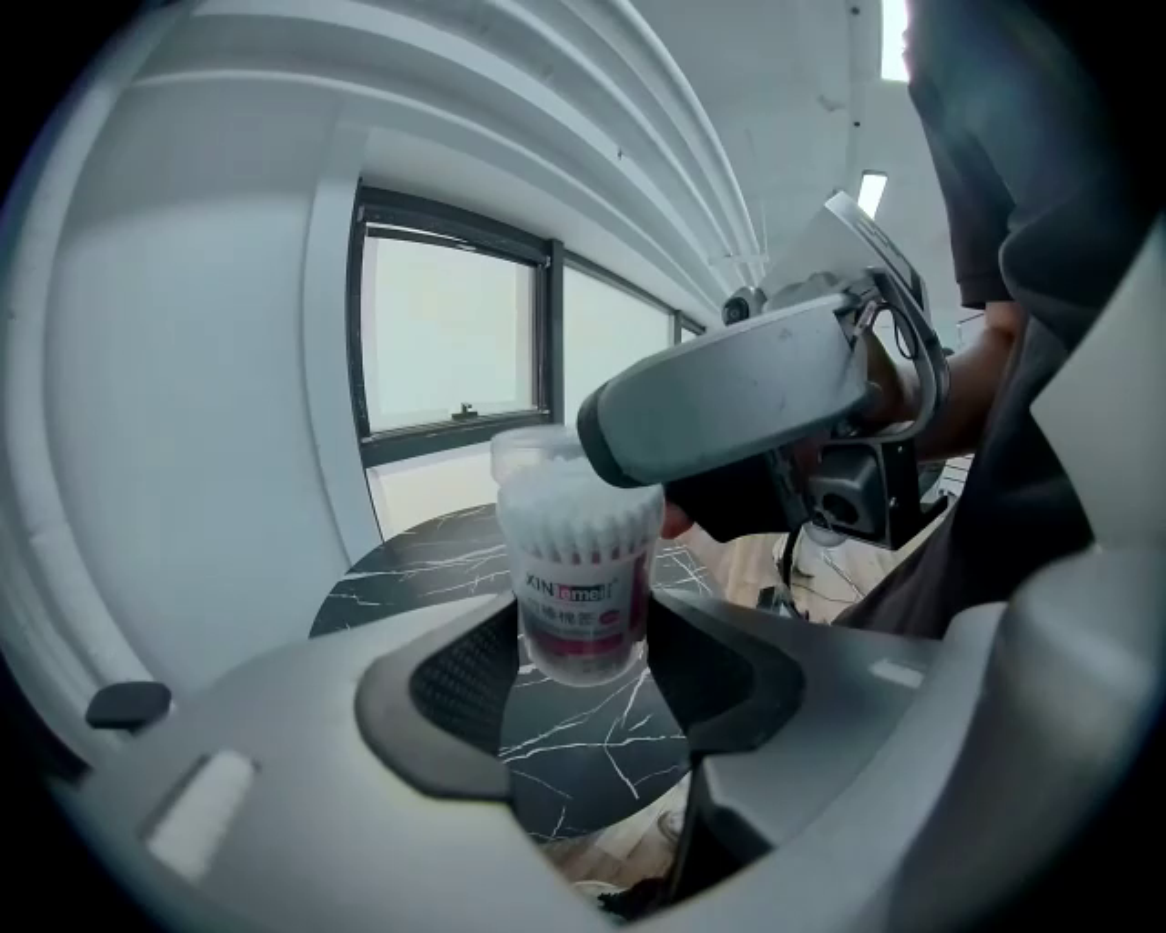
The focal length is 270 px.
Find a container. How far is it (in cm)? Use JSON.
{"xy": [585, 584], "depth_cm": 7.3}
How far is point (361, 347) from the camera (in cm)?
69.6
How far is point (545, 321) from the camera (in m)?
1.238
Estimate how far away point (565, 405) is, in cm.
151.9
